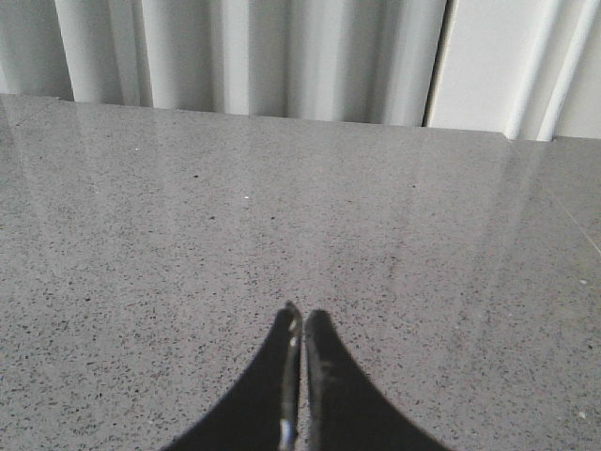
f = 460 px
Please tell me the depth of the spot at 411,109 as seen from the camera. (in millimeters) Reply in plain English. In this image, the depth of the spot at 411,109 is roughly 694 millimeters.
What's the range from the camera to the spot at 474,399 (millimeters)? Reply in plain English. Measured from the camera, the spot at 474,399 is 295 millimeters away.
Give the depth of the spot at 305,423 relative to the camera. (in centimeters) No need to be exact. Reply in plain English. The z-distance from the camera to the spot at 305,423 is 10 centimeters.
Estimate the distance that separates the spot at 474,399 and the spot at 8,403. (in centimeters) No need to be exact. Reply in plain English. The spot at 474,399 and the spot at 8,403 are 28 centimeters apart.
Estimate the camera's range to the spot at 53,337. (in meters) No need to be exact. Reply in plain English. In this image, the depth of the spot at 53,337 is roughly 0.32 meters.
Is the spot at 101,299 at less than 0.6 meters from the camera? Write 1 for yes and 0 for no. 1
